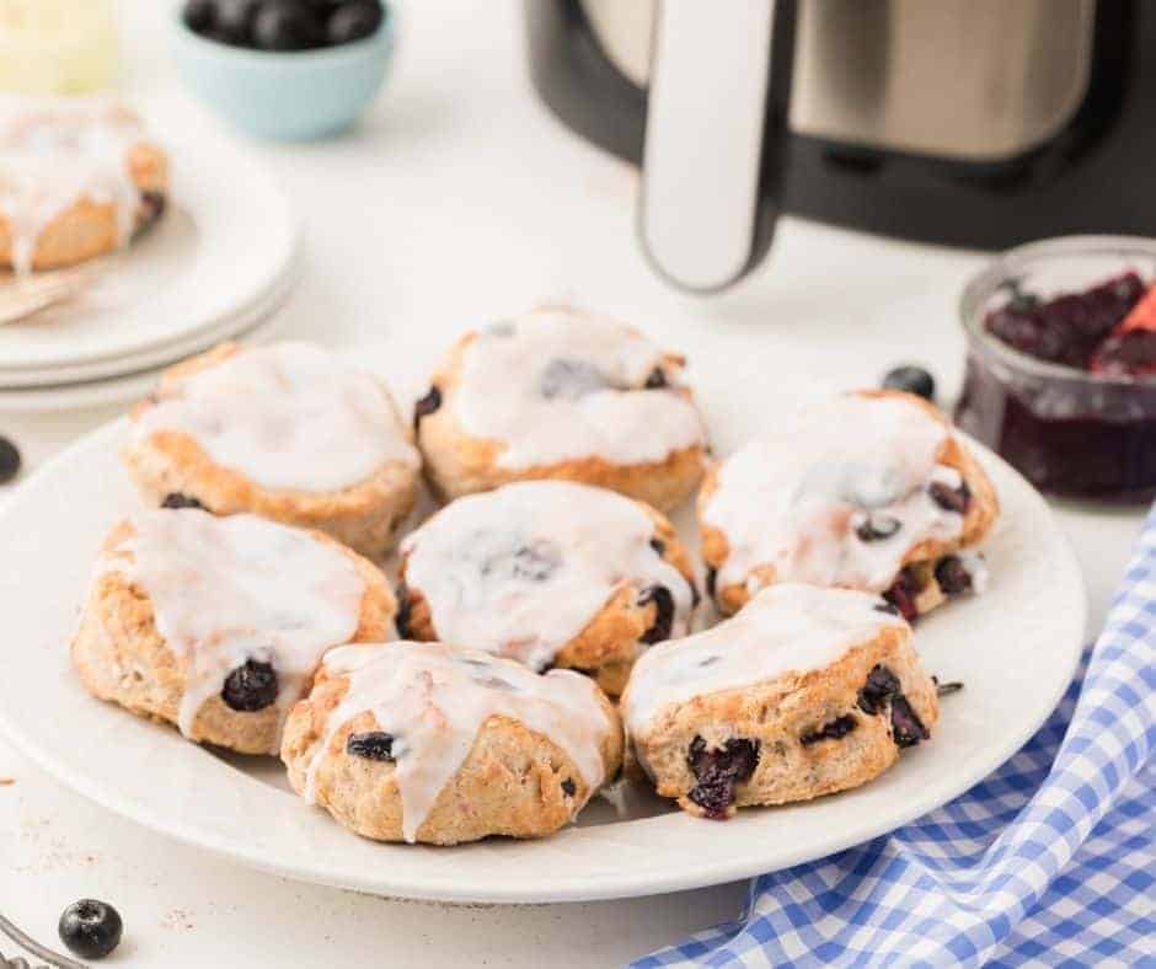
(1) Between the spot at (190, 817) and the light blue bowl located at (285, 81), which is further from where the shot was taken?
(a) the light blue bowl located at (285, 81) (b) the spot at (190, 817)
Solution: a
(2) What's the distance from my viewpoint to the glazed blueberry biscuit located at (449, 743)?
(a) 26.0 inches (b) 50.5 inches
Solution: a
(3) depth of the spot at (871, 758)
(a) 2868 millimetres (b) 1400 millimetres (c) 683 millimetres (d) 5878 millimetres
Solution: c
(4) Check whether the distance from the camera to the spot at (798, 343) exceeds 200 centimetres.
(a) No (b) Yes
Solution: a
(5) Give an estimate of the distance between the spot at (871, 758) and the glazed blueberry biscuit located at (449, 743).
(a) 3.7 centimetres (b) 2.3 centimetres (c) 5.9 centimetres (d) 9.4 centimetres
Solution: d
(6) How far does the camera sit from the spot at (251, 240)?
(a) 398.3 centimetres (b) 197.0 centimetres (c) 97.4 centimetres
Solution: c
